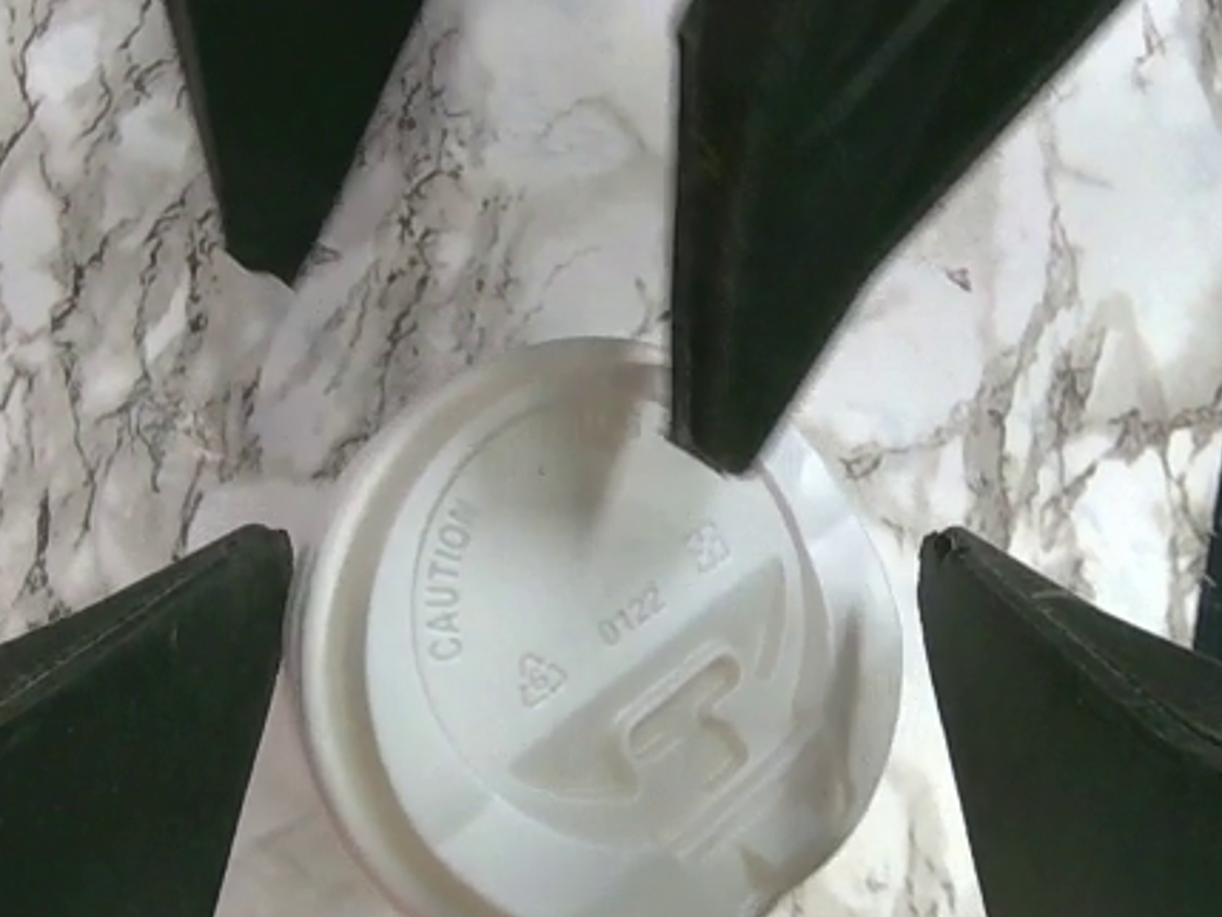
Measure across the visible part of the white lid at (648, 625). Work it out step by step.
Actual span ≈ 8.2 cm
Edges: (337, 817), (844, 505)
Span in pixels = √((844 - 337)² + (817 - 505)²) = 595 px
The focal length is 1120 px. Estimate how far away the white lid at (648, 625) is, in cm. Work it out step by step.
Depth = focal length · actual span / span in pixels = 1120 · 8.2 / 595 = 15.4 cm
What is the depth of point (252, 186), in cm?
17.2
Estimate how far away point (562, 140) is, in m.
0.297
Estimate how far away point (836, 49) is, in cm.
11.1
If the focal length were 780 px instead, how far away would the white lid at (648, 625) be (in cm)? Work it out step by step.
Depth = focal length · actual span / span in pixels = 780 · 8.2 / 595 = 10.7 cm
